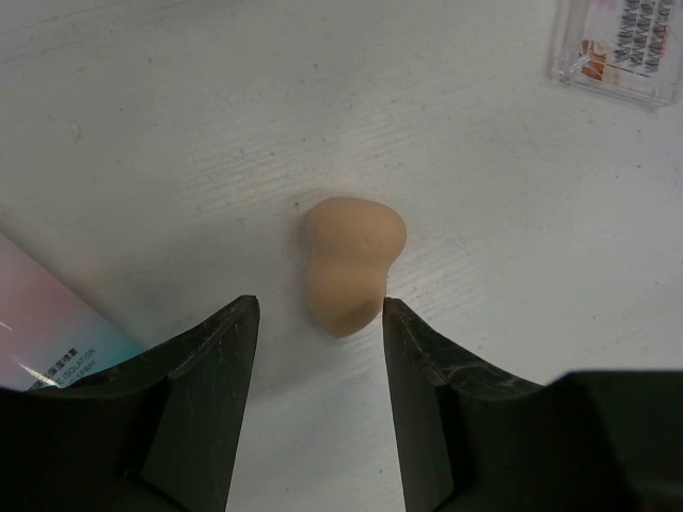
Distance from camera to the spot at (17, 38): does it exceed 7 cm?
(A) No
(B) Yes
B
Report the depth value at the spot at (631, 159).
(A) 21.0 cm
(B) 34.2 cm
A
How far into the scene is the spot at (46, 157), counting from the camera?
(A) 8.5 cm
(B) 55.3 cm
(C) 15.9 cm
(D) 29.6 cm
C
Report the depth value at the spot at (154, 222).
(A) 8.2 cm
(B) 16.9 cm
B
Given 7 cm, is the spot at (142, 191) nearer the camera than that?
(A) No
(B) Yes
A
